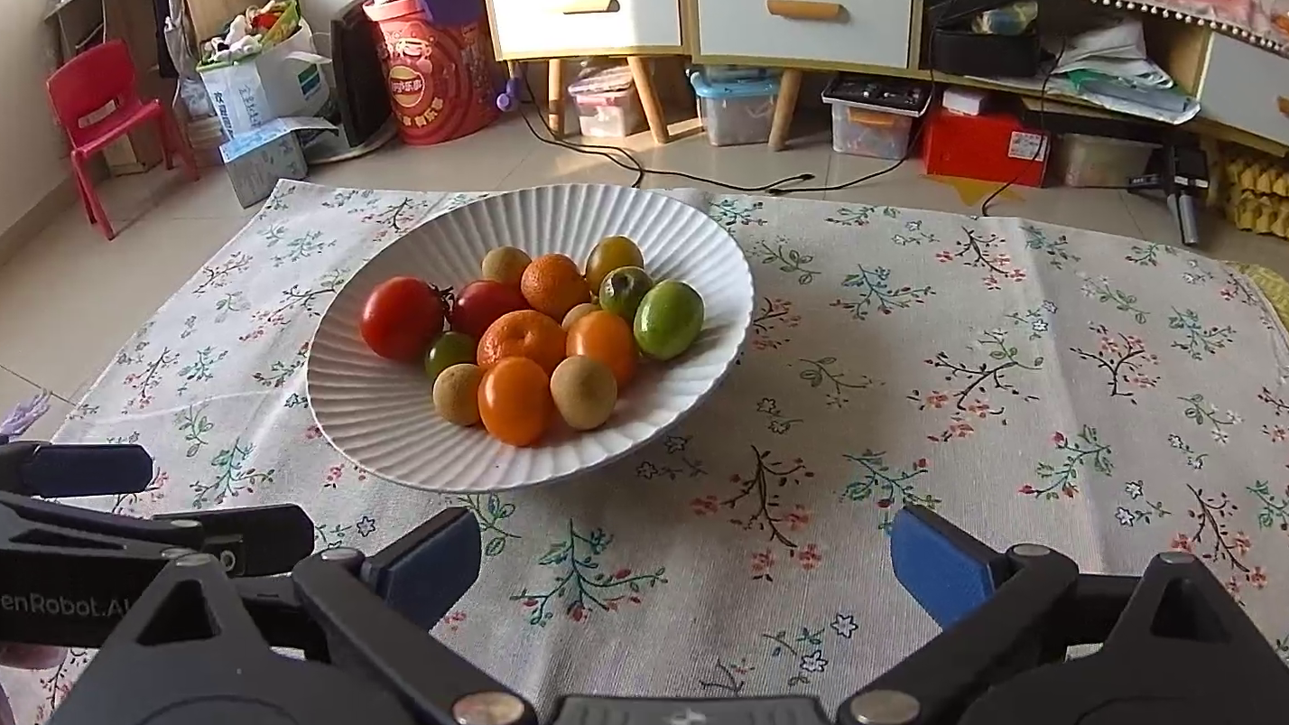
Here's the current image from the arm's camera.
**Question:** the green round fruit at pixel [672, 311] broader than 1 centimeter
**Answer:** yes

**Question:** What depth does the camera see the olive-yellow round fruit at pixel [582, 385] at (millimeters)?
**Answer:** about 248 millimeters

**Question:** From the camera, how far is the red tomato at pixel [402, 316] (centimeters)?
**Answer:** about 29 centimeters

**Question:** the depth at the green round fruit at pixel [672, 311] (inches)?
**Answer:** about 11 inches

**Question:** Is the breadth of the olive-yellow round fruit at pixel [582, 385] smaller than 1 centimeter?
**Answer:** no

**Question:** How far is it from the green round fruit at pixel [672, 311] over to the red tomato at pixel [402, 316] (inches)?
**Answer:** about 5 inches

